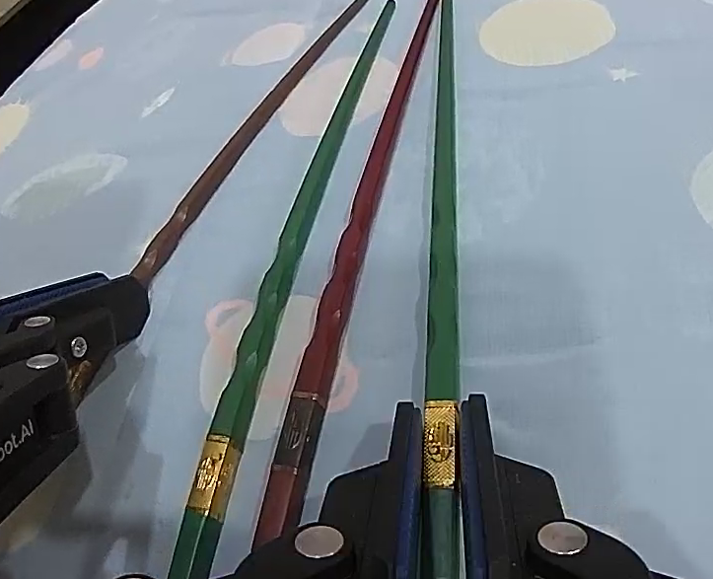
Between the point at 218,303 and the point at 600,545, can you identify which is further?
the point at 218,303

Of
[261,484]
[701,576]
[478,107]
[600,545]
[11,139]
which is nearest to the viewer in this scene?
[600,545]

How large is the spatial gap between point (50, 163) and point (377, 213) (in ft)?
0.607

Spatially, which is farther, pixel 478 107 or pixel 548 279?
pixel 478 107

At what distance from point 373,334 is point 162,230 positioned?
94 mm

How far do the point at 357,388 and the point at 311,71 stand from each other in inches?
5.74

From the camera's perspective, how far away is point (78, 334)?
139 mm

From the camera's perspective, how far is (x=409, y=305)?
15.2 centimetres

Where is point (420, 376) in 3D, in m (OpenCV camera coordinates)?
(0.014, 0.020, 0.139)

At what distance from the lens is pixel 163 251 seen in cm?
19.5

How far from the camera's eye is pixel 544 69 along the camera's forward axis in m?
0.194

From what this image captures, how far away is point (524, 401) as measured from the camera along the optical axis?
127 mm

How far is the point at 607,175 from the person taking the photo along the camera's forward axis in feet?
0.515

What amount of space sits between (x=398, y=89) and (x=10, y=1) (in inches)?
13.07

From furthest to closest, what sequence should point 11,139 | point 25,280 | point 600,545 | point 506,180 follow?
point 11,139, point 25,280, point 506,180, point 600,545

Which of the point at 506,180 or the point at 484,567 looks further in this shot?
the point at 506,180

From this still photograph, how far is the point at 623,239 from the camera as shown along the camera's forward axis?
143 mm

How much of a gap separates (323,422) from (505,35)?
0.525 feet

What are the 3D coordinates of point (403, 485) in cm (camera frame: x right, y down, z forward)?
(0.7, 3.1, 9.3)

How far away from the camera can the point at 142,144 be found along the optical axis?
0.244 metres

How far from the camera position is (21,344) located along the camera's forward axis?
11.4 cm

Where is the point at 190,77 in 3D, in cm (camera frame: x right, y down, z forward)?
(-8.0, -9.7, 26.7)

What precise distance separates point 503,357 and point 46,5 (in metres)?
0.454
